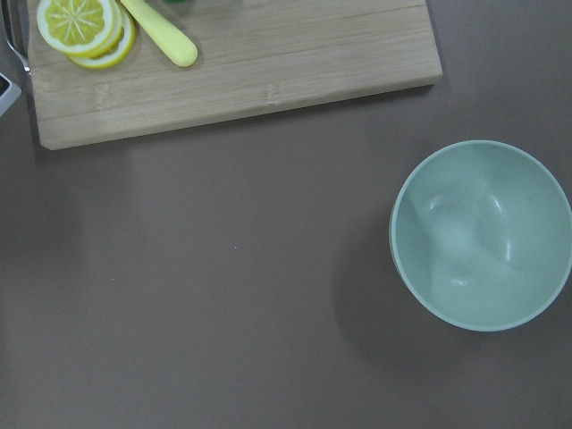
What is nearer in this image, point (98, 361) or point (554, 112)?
point (98, 361)

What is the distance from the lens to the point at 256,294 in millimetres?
333

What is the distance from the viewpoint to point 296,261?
0.338 metres

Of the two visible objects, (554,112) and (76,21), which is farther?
(554,112)

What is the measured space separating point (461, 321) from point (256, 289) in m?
0.155

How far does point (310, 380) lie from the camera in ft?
1.085

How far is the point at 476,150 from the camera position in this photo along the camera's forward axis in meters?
0.313

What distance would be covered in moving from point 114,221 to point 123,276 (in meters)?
0.045

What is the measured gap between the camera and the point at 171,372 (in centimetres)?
32.5

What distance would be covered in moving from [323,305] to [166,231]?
140 millimetres

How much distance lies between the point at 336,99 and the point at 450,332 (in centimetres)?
21.4

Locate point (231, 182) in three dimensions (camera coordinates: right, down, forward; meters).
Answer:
(-0.045, -0.028, 0.339)

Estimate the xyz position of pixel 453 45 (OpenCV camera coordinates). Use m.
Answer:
(0.145, -0.150, 0.361)

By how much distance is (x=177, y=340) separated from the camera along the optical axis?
32.7cm

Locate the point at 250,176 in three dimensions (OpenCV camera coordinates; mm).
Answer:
(-29, -33, 341)

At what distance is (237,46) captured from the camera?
13.07 inches

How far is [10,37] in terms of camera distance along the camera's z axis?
1.102ft

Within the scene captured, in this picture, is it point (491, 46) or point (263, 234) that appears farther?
point (491, 46)

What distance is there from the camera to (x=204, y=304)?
330mm

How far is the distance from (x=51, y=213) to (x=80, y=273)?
5.4 centimetres

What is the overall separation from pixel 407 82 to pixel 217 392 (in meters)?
0.292
